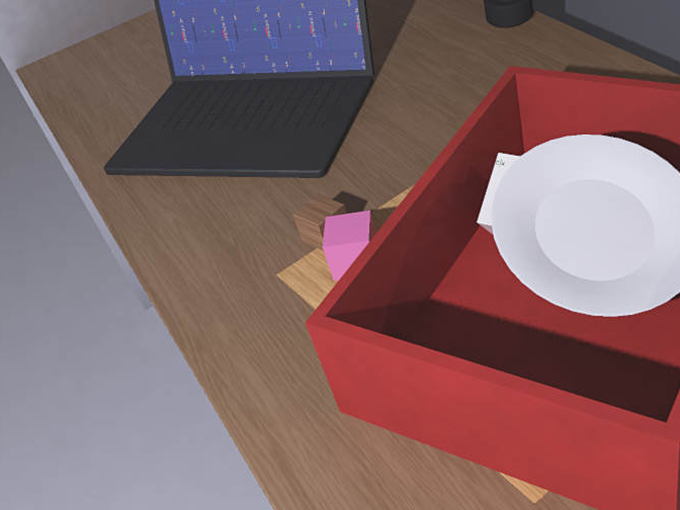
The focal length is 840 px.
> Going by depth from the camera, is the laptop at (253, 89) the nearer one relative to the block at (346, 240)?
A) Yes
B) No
B)
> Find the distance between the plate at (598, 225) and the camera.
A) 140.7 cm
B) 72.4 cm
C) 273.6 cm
B)
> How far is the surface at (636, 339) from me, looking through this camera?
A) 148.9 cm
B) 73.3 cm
B)
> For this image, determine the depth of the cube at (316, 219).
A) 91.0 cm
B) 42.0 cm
A)
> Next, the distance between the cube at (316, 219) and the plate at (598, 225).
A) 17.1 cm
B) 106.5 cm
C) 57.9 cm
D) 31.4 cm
D)
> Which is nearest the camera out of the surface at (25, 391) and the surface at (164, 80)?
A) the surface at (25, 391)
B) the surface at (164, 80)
B)
